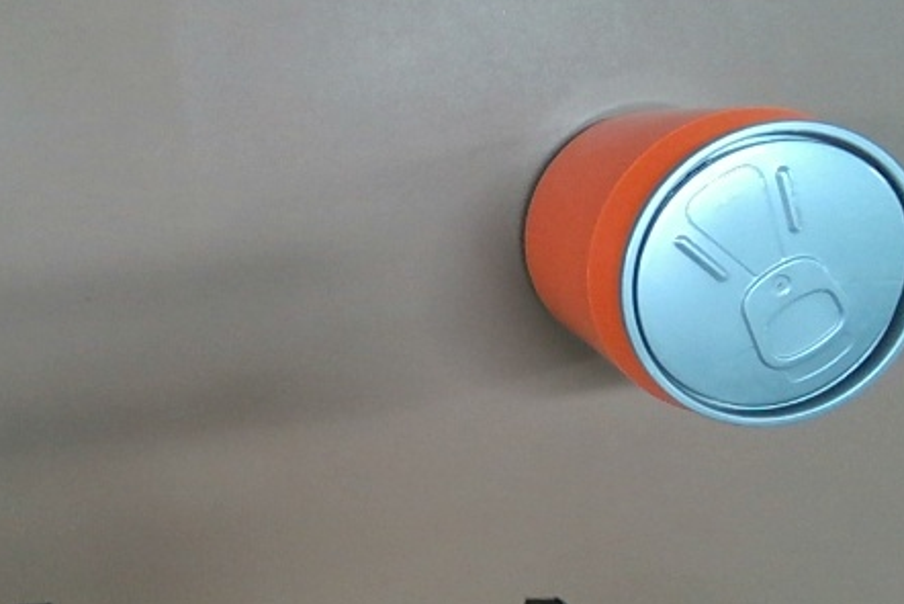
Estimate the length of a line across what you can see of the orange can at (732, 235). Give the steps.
Real span ≈ 16.5 cm
Opposite edges: (673, 401), (779, 108)
Span in pixels = √((779 − 673)² + (401 − 108)²) = 312 px
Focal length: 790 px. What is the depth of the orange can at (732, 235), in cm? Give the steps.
Depth = focal length × real span ÷ span in pixels = 790 × 16.5 ÷ 312 = 41.8 cm
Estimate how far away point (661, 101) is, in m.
0.59
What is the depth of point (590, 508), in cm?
66.8
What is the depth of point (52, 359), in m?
0.64
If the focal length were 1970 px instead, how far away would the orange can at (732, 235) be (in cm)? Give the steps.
Depth = focal length × real span ÷ span in pixels = 1970 × 16.5 ÷ 312 = 104.2 cm
